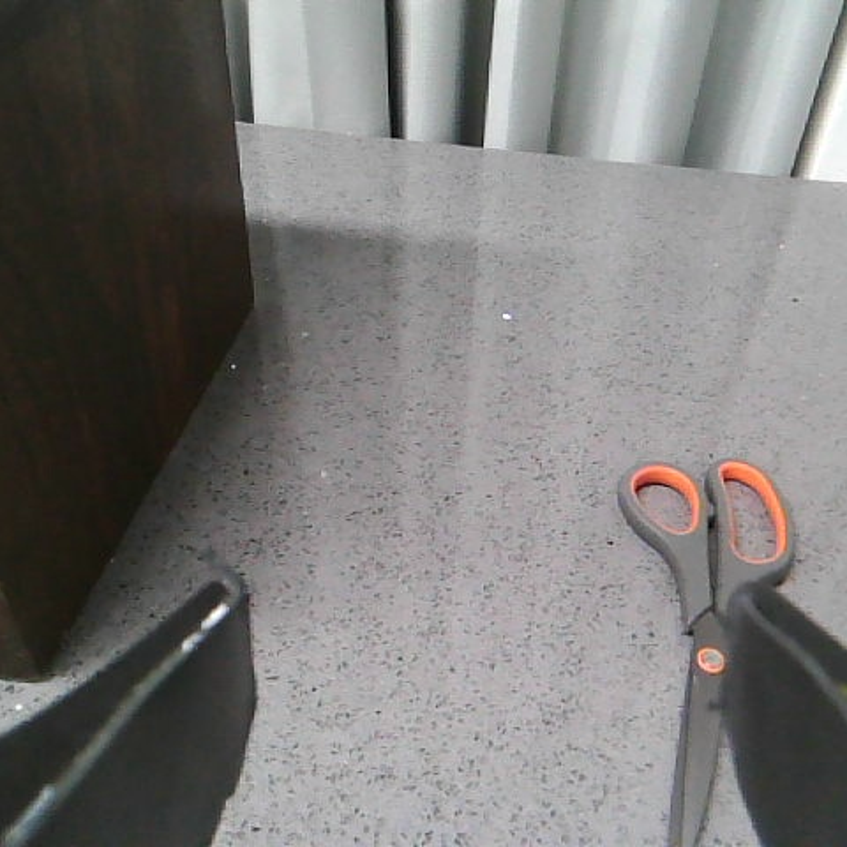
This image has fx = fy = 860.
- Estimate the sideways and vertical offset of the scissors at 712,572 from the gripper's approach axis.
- 3.6 in to the right; 4.9 in down
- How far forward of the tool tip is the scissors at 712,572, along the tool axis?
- 8.6 in
